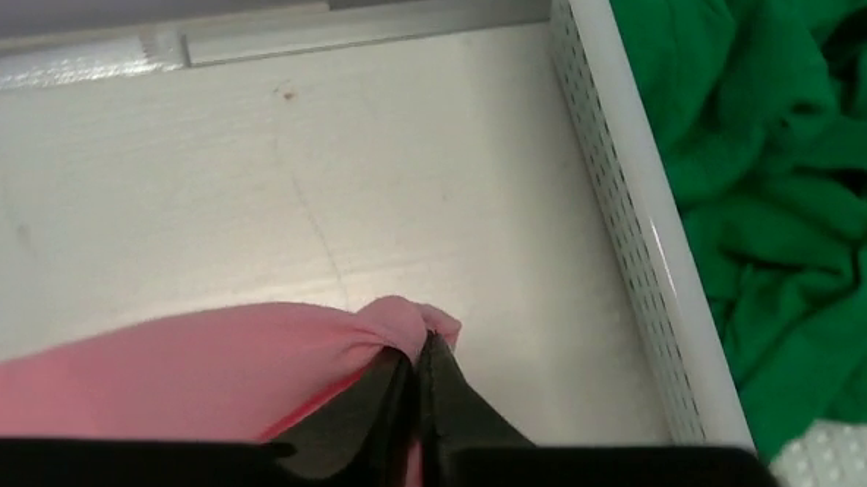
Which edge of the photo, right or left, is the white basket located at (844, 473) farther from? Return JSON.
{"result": "left"}

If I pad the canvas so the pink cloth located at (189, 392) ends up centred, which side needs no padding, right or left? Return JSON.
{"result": "right"}

